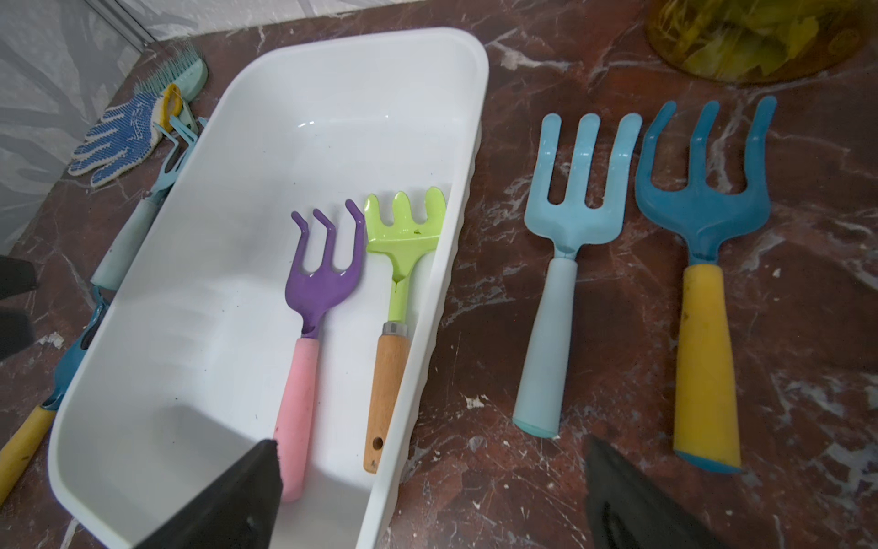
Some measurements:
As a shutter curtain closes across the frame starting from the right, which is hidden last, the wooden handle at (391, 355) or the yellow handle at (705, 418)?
the wooden handle
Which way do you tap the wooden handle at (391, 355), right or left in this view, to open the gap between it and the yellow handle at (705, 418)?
left
